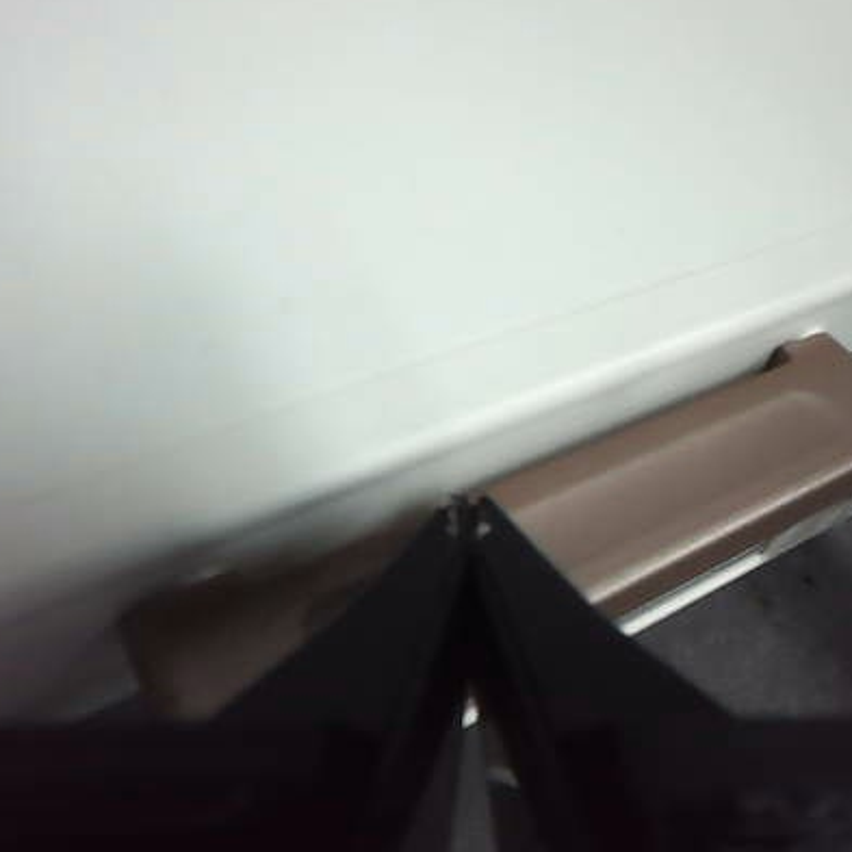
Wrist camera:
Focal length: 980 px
1. Which way should I jog the tool to line it up with the beige handle at [712, 473], left or right?
right
